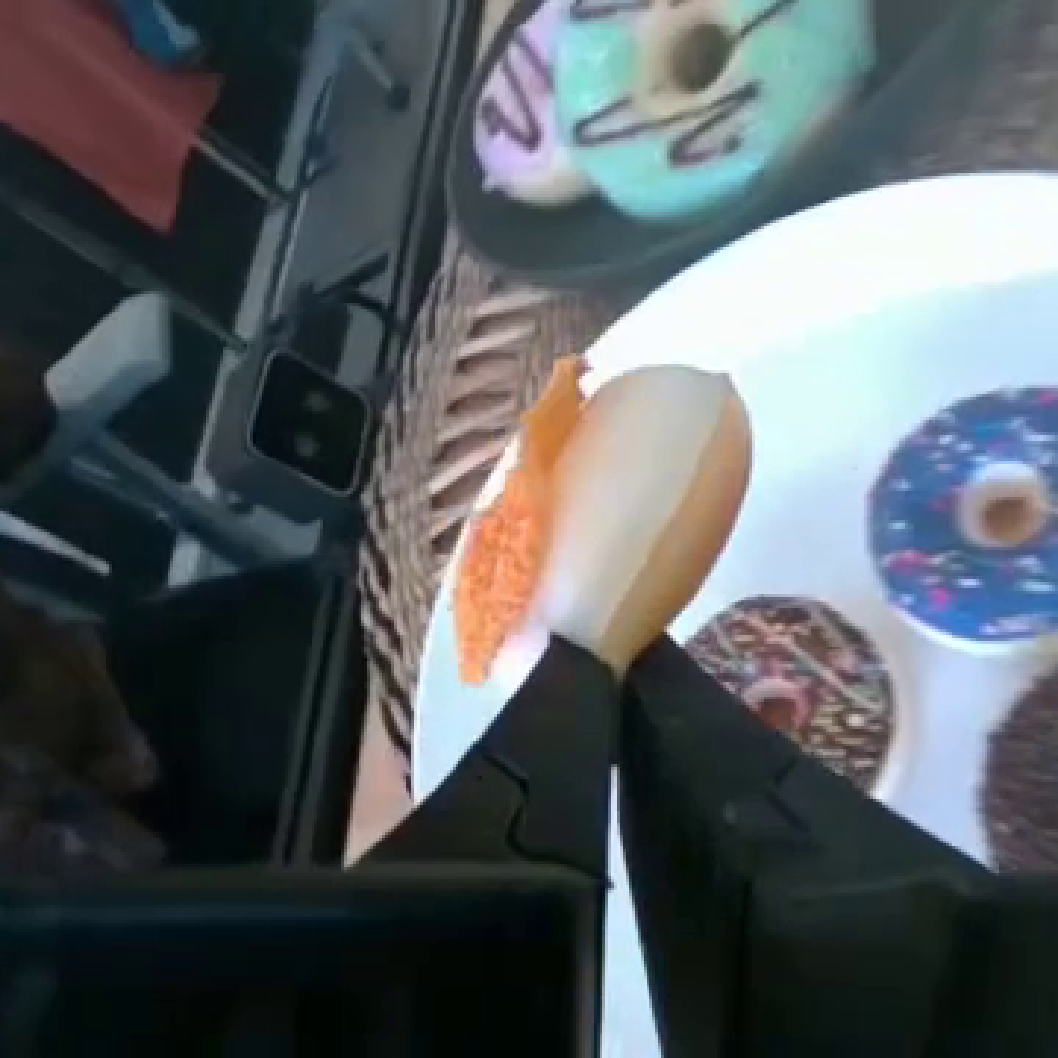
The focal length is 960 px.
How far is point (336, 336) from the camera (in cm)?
36.2
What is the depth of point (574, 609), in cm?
10.3
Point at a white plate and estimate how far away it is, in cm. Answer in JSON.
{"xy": [950, 289], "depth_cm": 19.8}
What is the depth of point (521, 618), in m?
0.107
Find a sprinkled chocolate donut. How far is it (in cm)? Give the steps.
Pixel: (780, 648)
Endpoints: (729, 606), (889, 740)
Span in pixels = sqrt((889 - 729)^2 + (740 - 606)^2) = 209 px
Actual span: about 3.9 cm
Depth = focal length * actual span / span in pixels = 960 * 3.9 / 209 = 17.9 cm
